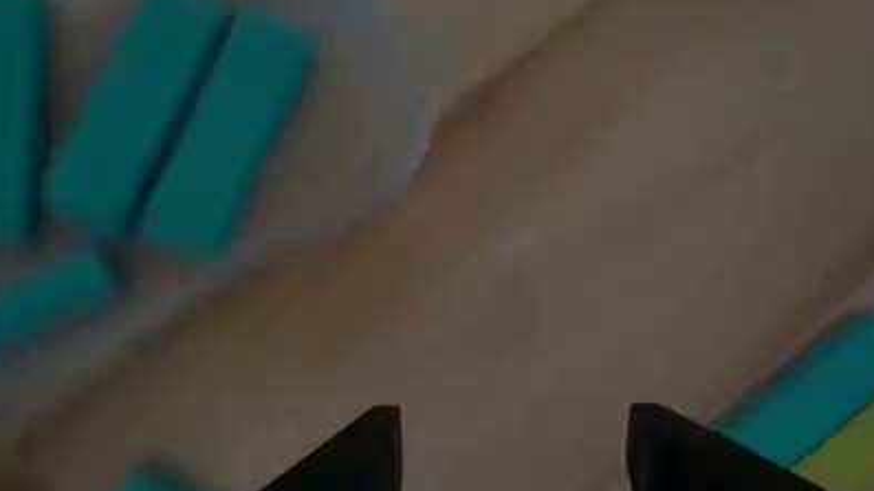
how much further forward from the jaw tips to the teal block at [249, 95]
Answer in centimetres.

12.4 cm

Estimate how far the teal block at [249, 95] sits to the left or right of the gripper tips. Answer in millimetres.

69 mm to the left

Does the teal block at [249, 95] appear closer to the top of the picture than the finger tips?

yes

